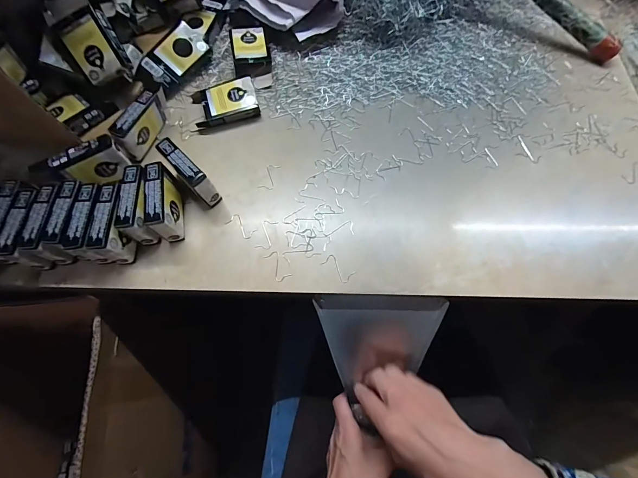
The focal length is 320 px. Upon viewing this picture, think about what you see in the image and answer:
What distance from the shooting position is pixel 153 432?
46.4cm

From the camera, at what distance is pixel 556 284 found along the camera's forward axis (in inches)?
13.41

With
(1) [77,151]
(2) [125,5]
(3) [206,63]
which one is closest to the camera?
(1) [77,151]

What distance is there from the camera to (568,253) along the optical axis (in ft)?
1.162

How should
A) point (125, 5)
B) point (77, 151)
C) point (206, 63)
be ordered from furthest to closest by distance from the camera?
1. point (206, 63)
2. point (125, 5)
3. point (77, 151)

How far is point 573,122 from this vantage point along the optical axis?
42.0cm

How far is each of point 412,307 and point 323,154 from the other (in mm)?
218

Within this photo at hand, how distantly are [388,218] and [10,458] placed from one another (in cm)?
84.2

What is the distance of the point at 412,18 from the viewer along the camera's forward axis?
17.77 inches

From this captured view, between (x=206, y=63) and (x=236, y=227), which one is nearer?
(x=236, y=227)

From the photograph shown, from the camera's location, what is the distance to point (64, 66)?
1.271ft

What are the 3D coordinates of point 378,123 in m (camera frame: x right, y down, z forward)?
(0.080, -0.156, 0.429)

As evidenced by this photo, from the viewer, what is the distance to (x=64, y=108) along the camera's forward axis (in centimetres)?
39.9

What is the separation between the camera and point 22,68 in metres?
0.370

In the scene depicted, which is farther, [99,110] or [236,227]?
[99,110]

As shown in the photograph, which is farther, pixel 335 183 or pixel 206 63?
pixel 206 63

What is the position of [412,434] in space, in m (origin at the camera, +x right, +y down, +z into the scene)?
(0.086, 0.181, 0.294)

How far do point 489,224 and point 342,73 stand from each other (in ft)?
0.950

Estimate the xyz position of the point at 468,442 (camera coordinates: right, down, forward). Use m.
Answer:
(0.134, 0.183, 0.286)

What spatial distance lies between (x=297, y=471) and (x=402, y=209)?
1.281ft

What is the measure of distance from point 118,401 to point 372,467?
0.320 meters

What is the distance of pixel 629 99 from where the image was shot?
43.2 cm

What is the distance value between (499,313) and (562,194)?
0.652 metres
